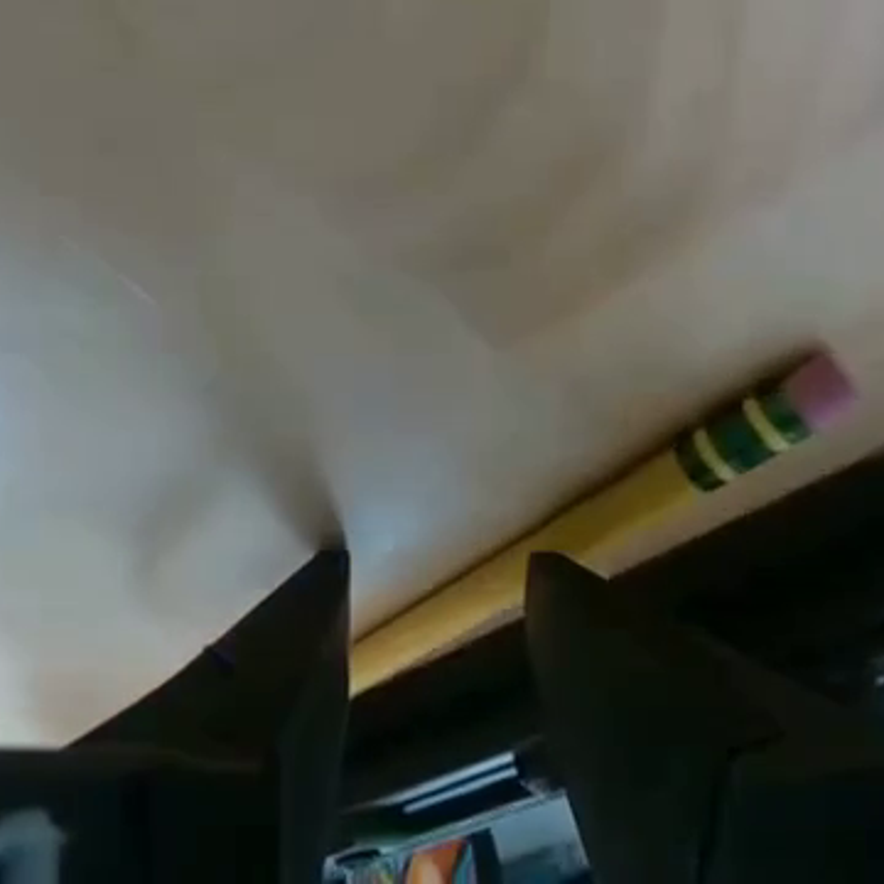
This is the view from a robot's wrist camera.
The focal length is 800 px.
For a student exercise: find the displacement, in the gripper frame, from the fingertips to the yellow pencil near (600, 526). Measure in millimeters. No need to be exact.
=> right by 22, up by 9 and back by 2
